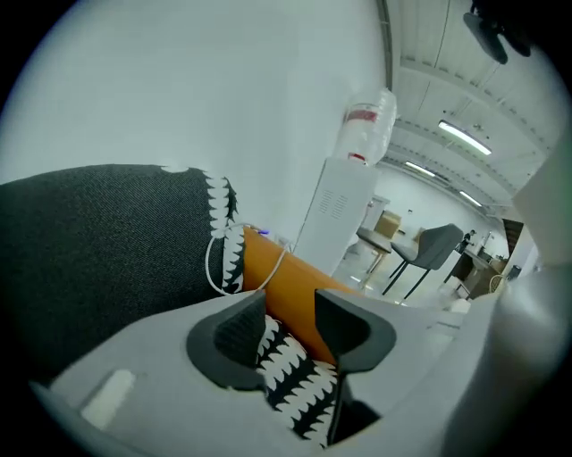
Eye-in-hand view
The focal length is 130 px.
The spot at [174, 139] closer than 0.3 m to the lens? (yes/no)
Yes.
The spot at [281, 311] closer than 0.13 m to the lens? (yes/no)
No.
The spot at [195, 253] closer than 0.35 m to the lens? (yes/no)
Yes.
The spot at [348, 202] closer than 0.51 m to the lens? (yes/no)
No.
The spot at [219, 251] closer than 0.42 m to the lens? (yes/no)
Yes.
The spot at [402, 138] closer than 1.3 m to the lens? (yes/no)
No.
